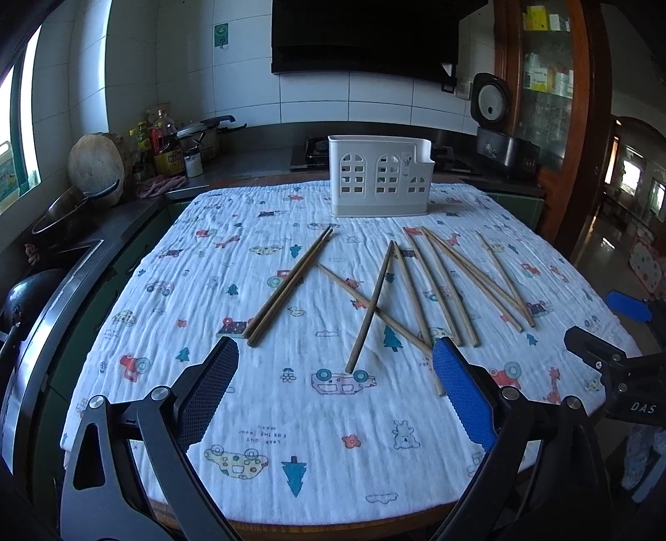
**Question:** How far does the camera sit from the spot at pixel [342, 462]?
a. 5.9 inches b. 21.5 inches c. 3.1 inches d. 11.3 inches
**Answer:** a

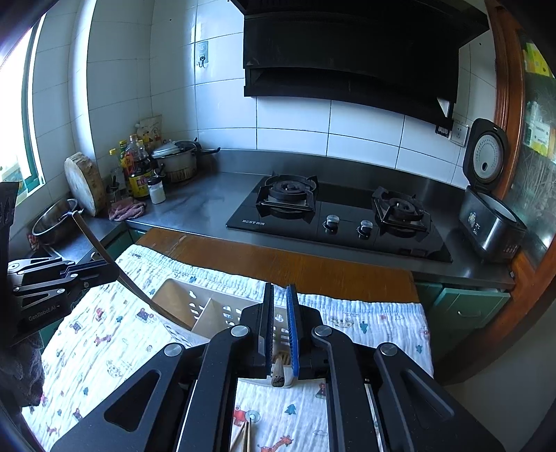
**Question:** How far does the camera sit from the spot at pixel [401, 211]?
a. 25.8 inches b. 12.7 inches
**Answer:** a

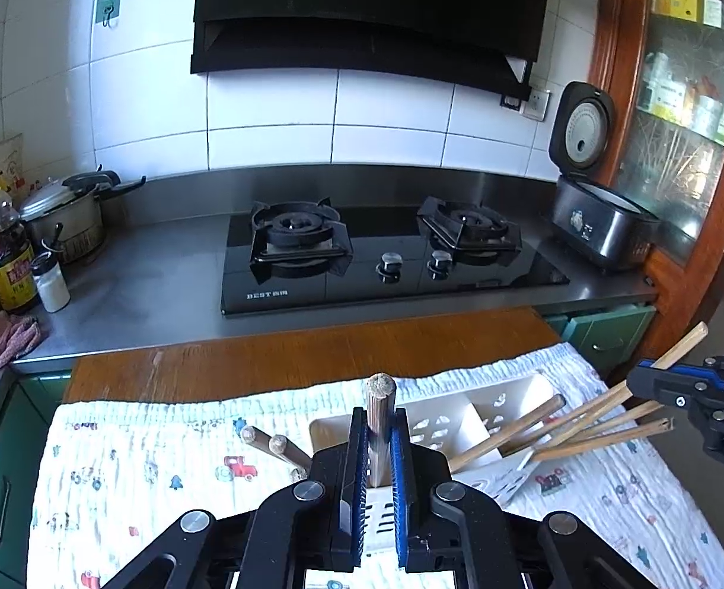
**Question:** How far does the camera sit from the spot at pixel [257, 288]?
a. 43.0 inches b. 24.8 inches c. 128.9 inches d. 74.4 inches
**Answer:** b

